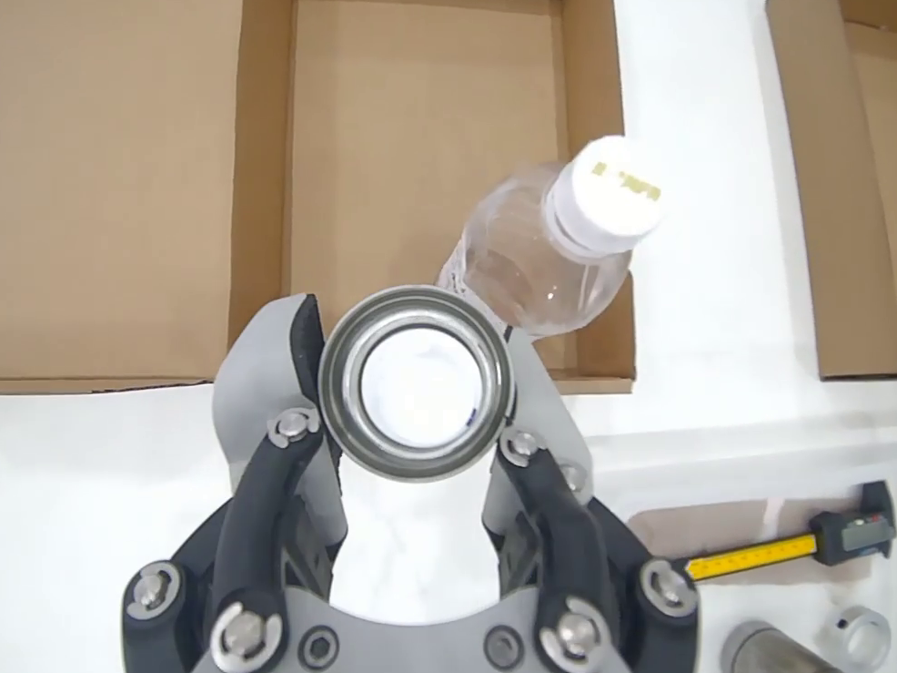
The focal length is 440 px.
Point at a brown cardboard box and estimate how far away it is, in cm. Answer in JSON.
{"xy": [180, 95], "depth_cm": 23.3}
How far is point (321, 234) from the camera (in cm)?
29.1
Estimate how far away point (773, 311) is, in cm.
31.6
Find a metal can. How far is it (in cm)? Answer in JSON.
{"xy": [415, 372], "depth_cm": 10.4}
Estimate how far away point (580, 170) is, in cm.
11.5
